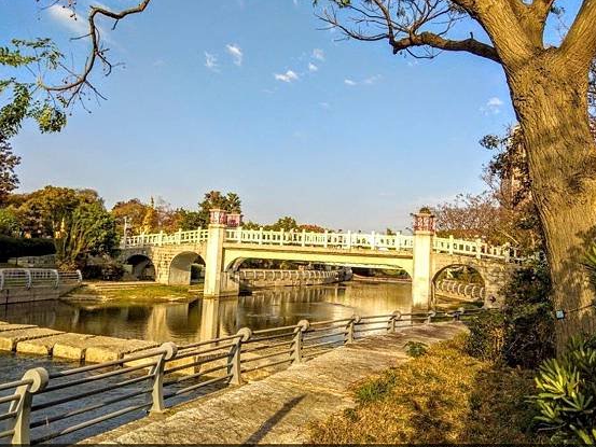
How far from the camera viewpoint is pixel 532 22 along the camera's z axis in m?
4.64

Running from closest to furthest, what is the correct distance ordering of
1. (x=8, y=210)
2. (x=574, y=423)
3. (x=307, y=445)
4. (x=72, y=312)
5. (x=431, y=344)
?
(x=574, y=423) → (x=307, y=445) → (x=431, y=344) → (x=72, y=312) → (x=8, y=210)

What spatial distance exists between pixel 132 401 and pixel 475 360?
284 inches

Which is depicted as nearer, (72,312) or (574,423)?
(574,423)

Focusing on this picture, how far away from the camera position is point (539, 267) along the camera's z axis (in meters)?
10.7

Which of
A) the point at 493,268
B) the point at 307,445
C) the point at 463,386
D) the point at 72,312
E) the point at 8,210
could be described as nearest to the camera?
the point at 307,445

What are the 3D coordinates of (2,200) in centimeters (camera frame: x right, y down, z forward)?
(-2071, -159, 3399)

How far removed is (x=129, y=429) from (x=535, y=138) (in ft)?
16.6

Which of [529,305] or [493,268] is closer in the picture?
[529,305]

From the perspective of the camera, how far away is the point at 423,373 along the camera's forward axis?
28.2 ft

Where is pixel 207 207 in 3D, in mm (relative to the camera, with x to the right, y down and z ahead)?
(-10071, -1797, 53617)

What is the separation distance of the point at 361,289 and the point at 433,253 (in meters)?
23.6

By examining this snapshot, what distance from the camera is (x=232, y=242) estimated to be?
37.1m

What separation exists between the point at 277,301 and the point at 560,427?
35544 mm

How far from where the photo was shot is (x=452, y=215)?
47.5 meters

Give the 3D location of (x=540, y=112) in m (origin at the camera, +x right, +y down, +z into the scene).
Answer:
(2.11, -0.97, 4.15)

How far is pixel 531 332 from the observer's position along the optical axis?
9.57 meters

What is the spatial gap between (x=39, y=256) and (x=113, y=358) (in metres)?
26.3

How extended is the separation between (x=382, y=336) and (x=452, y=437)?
7.91m

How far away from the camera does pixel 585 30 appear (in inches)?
164

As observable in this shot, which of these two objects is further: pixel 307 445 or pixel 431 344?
pixel 431 344

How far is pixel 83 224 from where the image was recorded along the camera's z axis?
33.7 meters

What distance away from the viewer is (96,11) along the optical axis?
19.6 feet
